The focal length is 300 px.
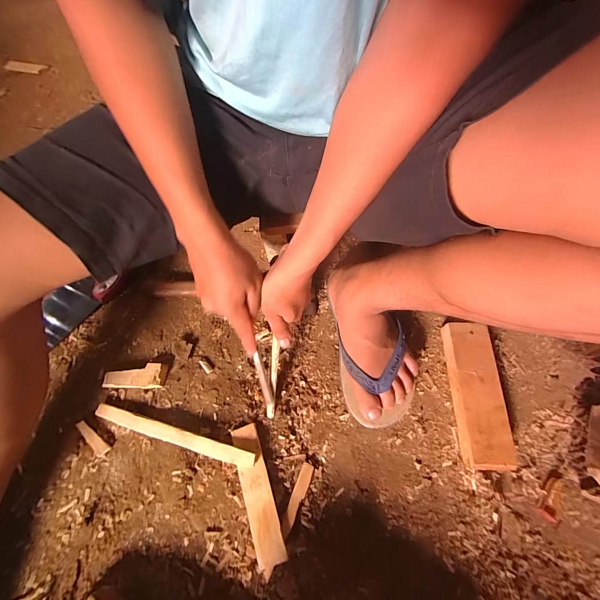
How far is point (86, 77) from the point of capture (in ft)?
2.347

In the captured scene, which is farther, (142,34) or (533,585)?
(533,585)

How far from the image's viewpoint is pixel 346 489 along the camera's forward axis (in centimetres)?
40.6

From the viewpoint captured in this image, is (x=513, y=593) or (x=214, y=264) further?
(x=513, y=593)

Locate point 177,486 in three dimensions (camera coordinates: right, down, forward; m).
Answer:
(-0.159, 0.242, 0.391)

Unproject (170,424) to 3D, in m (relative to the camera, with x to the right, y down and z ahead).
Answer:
(-0.180, 0.174, 0.420)

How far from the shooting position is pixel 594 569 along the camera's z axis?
1.210 feet

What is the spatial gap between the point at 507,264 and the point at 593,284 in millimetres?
43

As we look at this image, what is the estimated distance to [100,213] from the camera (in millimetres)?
295

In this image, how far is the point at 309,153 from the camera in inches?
11.61

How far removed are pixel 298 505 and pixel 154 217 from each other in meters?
0.394

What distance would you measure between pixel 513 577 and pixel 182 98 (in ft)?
2.062

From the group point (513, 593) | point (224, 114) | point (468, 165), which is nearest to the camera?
point (468, 165)

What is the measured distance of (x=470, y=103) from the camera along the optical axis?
0.574 feet

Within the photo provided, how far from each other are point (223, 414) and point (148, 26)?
42.3 centimetres

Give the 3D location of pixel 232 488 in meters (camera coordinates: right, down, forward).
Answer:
(-0.088, 0.247, 0.395)

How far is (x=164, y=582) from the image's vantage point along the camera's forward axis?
358 mm

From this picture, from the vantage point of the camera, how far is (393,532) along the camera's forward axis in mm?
388

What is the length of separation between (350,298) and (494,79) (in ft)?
0.819

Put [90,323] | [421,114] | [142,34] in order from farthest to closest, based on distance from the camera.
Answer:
[90,323] > [142,34] > [421,114]

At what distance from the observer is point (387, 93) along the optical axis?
20.2cm

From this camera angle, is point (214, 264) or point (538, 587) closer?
point (214, 264)

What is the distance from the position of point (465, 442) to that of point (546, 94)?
1.309ft
